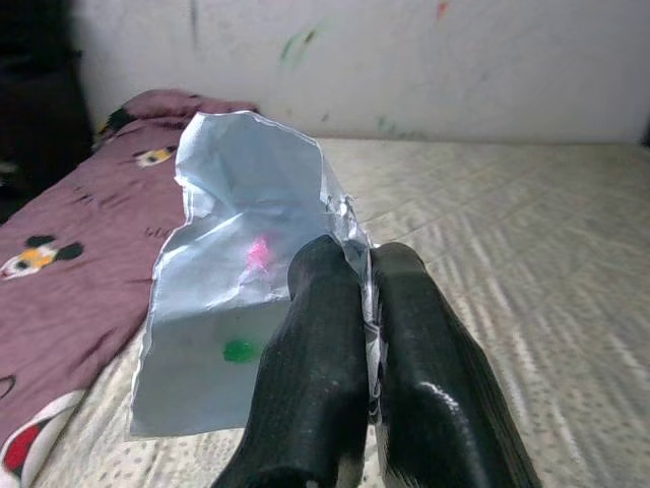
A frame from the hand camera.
From where the picture was taken, point (x=154, y=215) is about 890 mm away.
From the lens, the crumpled pale-blue wrapper near (x=240, y=316) is about 113 mm away.
The camera depth at point (x=184, y=327) is 112 mm.
From the look of it, point (x=234, y=291) is 115 mm from the camera.
